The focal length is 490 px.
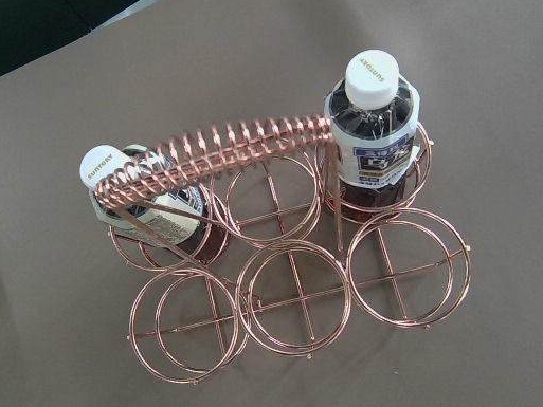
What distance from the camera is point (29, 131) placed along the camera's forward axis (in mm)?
551

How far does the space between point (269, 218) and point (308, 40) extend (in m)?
0.195

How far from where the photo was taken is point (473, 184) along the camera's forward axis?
48.1cm

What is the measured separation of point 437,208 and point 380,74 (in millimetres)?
230

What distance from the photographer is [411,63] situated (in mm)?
512

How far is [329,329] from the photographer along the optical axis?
0.469m

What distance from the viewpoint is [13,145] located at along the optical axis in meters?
0.551

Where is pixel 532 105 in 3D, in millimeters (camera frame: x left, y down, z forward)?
(-251, -95, 489)

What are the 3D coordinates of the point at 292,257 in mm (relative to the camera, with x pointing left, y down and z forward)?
(-21, 53, 487)

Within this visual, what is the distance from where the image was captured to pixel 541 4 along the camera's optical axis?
1.664 feet

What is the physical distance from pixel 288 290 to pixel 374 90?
9.78 inches

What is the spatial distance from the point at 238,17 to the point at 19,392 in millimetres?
464

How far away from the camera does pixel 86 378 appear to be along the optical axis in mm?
489

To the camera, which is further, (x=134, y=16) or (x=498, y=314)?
(x=134, y=16)

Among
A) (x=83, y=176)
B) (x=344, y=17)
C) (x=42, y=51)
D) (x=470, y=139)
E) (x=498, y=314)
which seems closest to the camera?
(x=83, y=176)

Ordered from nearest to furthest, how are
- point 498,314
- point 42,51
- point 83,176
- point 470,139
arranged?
1. point 83,176
2. point 498,314
3. point 470,139
4. point 42,51

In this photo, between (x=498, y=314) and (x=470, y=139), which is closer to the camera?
(x=498, y=314)

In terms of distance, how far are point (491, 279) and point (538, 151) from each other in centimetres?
13.0

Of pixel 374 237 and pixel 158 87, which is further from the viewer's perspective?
pixel 158 87

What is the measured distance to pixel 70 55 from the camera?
56.4cm

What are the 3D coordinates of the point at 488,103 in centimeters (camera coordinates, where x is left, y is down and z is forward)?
(-21.1, -9.8, 49.5)

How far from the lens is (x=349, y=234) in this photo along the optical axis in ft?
1.598

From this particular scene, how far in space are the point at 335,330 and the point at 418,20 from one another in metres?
0.326
